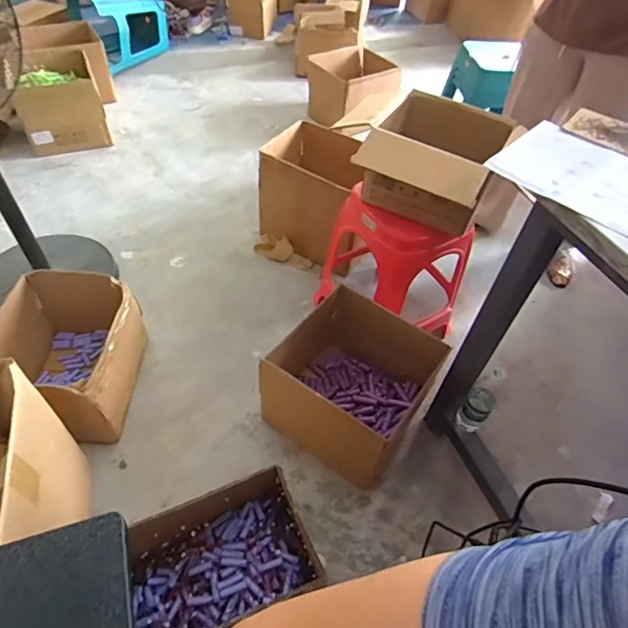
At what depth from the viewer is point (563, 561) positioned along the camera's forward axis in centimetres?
16.7

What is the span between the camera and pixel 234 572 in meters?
0.909

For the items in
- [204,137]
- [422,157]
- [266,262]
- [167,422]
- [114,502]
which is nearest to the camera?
[422,157]

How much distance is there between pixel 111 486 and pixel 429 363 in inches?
34.49

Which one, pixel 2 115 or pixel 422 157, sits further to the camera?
pixel 2 115

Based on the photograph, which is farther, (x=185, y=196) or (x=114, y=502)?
(x=185, y=196)

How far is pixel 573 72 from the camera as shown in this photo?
54.22 inches

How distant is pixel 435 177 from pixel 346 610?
0.935m

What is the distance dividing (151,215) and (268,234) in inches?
21.26

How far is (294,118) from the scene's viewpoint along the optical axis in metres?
2.743

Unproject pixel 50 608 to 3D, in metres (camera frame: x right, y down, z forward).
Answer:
(-0.196, 0.219, 0.339)

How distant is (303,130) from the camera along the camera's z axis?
71.46 inches

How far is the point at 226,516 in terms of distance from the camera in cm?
98.4

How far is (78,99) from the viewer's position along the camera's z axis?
2159mm

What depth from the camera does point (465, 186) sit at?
0.978m

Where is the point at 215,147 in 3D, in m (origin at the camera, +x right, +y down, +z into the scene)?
(-0.502, -0.844, 2.317)

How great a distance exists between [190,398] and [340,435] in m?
0.538

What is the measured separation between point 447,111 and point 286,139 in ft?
2.239

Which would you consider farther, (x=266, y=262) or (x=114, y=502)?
(x=266, y=262)

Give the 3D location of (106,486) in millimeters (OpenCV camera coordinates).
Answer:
(-525, 438, 1156)

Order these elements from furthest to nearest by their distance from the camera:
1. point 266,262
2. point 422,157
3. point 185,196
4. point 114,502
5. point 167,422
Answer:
point 185,196
point 266,262
point 167,422
point 114,502
point 422,157

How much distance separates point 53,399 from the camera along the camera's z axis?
0.971m

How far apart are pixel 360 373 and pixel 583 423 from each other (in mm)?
679
